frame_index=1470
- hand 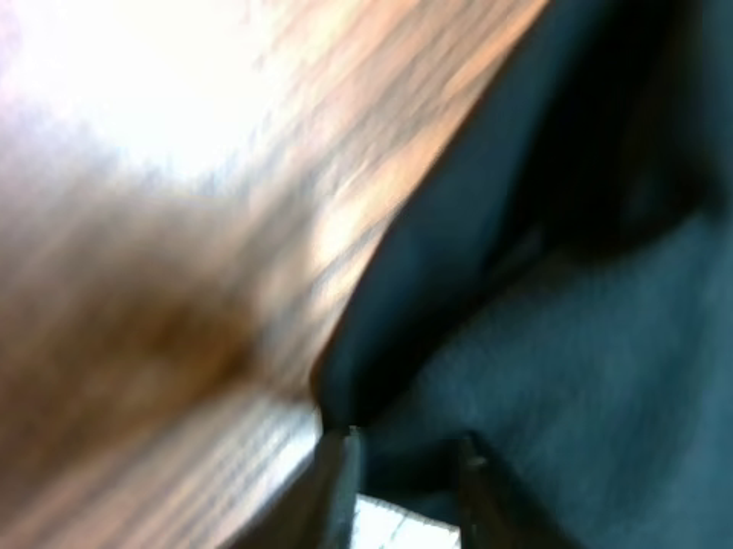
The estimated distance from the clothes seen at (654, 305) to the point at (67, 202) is 15.3 cm.
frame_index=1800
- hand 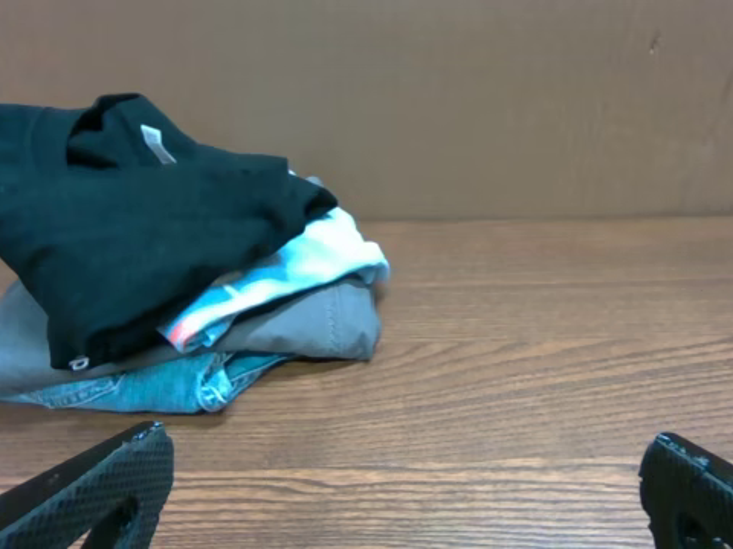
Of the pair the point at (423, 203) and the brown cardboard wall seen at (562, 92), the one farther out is the point at (423, 203).
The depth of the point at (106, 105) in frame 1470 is 10.6 cm.
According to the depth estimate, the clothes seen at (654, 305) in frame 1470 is 14.2 cm from the camera.
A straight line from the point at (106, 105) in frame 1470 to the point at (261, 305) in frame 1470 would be 5.2 cm long.
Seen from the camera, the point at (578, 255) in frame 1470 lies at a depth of 13.8 cm.
